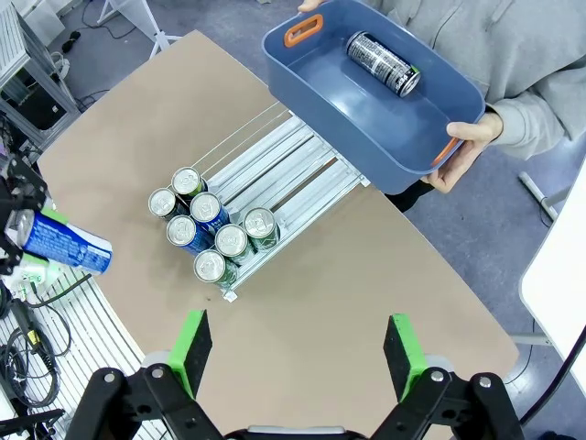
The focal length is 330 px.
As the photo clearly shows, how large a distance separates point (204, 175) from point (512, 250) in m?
1.698

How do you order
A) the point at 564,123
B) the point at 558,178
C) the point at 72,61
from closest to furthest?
the point at 564,123 < the point at 558,178 < the point at 72,61

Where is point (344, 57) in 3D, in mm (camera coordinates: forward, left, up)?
(495, -87, 285)

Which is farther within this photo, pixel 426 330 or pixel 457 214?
pixel 457 214

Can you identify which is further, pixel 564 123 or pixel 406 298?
pixel 406 298

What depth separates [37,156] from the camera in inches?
60.29

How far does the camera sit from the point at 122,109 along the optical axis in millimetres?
739

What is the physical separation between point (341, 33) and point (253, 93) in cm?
30.8

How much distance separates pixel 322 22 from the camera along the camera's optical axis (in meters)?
0.445

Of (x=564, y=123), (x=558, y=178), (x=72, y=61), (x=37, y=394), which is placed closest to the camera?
(x=564, y=123)

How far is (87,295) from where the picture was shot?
754mm

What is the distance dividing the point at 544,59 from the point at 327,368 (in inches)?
26.36

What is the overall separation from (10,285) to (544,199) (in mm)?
2518

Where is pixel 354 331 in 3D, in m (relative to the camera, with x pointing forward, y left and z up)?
(0.611, -0.120, -0.201)

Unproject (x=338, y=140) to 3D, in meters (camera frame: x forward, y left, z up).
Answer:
(0.430, -0.061, 0.117)

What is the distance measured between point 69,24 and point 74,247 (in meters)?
2.920

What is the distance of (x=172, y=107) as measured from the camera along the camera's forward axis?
735mm

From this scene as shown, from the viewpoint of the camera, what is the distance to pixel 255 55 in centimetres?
177.8

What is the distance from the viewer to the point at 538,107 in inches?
16.37

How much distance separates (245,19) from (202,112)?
61.84 inches

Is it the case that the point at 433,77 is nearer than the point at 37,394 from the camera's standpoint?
Yes

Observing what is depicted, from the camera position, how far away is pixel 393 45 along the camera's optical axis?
43.9 cm

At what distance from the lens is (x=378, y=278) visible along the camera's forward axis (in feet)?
2.083
